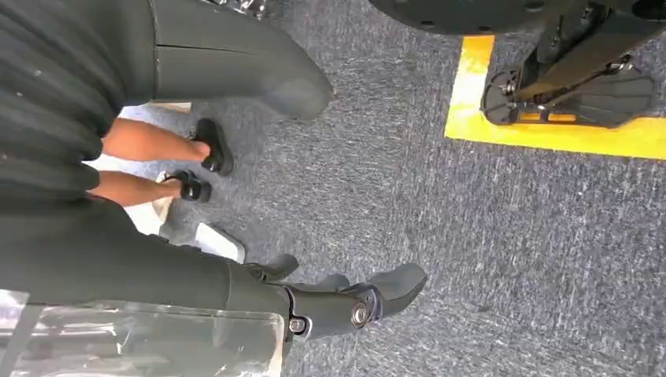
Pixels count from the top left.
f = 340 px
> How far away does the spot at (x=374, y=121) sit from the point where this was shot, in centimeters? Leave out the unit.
79.2
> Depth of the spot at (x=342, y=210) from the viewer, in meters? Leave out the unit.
0.845
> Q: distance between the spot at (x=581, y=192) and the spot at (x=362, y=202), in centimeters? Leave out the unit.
42.6
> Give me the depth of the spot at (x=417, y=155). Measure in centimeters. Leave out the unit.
71.8
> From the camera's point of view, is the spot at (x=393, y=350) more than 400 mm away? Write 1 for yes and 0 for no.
1
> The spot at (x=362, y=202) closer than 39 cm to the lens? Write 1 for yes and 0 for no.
0
